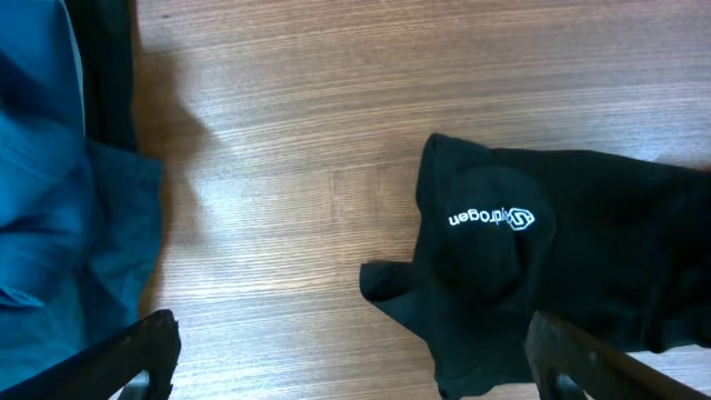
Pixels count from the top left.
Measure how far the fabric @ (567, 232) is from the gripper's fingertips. Around 251 mm
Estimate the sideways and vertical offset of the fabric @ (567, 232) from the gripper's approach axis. 167 mm right; 75 mm down
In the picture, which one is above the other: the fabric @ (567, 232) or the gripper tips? The fabric @ (567, 232)
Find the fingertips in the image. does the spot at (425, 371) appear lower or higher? Lower
